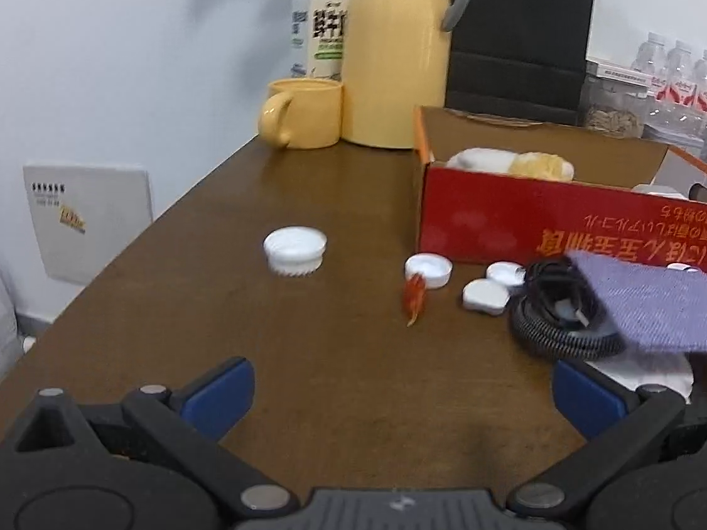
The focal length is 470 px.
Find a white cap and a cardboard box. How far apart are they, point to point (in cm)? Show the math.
White cap: pixel (293, 252), depth ≈ 29.8 cm
Cardboard box: pixel (471, 218), depth ≈ 31.5 cm
Gap across the image ≈ 11.9 cm
Depth gap = 31.5 − 29.8 = 1.7 cm
Total distance = √(gap across the image² + depth gap²) = √(11.9² + 1.7²) = 12.0 cm
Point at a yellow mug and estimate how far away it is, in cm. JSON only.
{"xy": [300, 115], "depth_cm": 53.7}
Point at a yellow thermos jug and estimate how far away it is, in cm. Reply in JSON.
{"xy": [401, 16], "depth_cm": 50.9}
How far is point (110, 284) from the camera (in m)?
0.270
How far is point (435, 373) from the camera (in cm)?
23.3
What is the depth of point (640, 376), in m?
0.220
